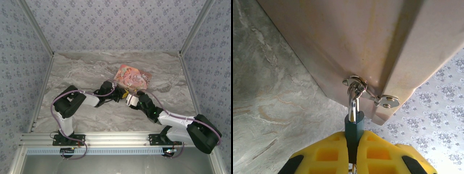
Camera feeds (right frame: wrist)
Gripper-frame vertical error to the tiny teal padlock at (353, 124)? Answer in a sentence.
From the hand camera's perspective, the tiny teal padlock at (353, 124) is offset from the gripper centerline by 2.1 cm up.
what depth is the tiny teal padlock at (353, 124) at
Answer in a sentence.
The image puts the tiny teal padlock at (353, 124) at a depth of 7.6 cm.
